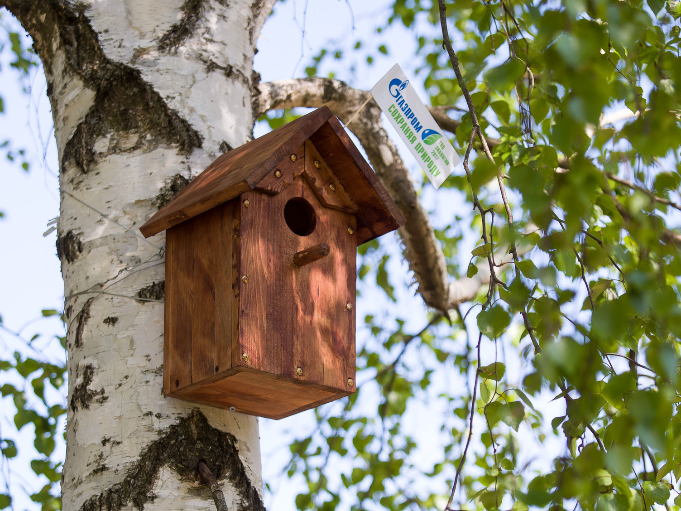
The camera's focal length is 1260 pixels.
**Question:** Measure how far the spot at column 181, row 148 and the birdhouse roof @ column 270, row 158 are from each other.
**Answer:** I get 11.6 cm.

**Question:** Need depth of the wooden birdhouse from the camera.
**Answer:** 110.1 cm or so.

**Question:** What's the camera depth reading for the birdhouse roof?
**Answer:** Its depth is about 108.6 cm.

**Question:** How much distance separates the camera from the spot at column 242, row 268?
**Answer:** About 107.5 cm.

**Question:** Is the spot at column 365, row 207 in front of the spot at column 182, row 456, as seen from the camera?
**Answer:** no

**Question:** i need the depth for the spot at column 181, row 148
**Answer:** Close to 116.0 cm.

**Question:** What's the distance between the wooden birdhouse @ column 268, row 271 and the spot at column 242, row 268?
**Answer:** Close to 3.3 cm.

